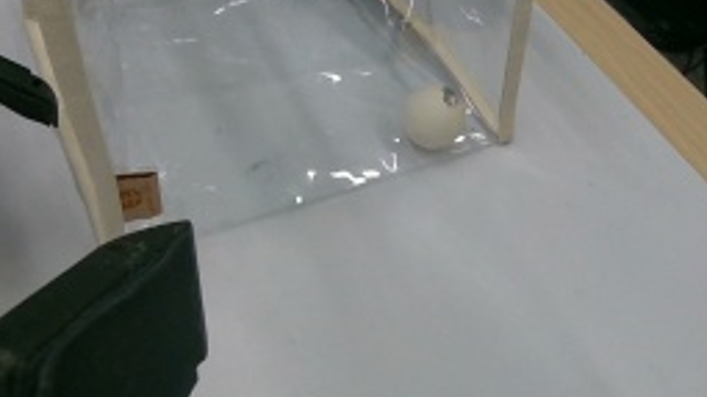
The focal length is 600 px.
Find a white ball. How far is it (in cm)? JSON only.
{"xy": [433, 120], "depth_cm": 36.7}
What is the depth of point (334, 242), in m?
0.333
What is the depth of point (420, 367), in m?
0.297
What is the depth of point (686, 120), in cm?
48.9
